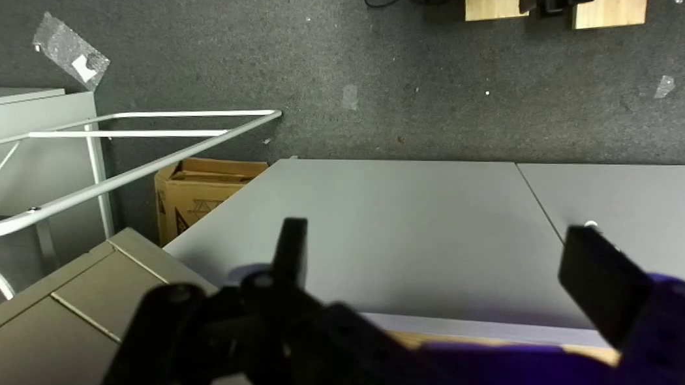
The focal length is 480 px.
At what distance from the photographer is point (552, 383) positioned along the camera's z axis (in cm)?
8.8

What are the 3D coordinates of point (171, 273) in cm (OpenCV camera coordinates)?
(-14.4, 6.8, 40.0)

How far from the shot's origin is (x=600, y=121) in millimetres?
1081

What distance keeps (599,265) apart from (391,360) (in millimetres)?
86

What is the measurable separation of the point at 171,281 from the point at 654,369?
0.370 metres

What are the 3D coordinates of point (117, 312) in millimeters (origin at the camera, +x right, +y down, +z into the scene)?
(-164, 88, 346)

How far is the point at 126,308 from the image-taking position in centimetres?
35.3

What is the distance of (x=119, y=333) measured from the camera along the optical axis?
33.4 cm

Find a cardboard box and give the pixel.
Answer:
[202, 198]

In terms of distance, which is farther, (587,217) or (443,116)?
(443,116)

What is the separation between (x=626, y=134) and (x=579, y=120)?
10.5cm

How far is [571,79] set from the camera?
106.7cm

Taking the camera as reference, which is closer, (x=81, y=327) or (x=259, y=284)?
(x=259, y=284)

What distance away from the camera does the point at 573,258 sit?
0.156m

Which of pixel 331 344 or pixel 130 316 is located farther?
pixel 130 316

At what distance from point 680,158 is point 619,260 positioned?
3.803 feet

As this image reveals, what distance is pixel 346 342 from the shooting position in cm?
8.8

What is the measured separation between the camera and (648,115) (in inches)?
41.85
